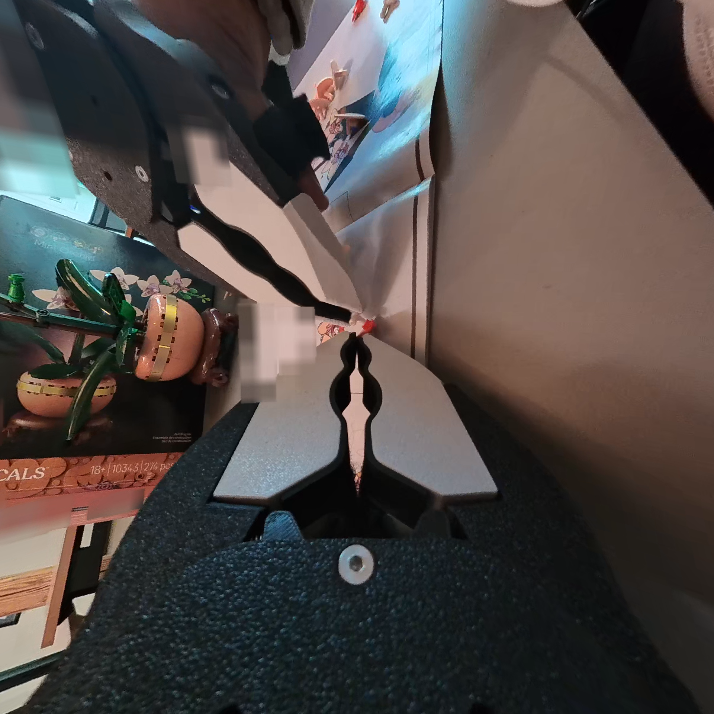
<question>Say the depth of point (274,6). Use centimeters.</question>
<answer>Maybe 12.5cm.</answer>
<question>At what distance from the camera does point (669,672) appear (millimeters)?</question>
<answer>Maybe 42mm.</answer>
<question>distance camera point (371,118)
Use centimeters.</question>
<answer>Point (371,118) sits about 18.5cm away.</answer>
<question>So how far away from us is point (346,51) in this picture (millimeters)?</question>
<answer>Estimated at 226mm.</answer>
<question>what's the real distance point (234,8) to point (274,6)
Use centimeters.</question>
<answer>2.1cm</answer>
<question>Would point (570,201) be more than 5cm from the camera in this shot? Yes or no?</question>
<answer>Yes</answer>
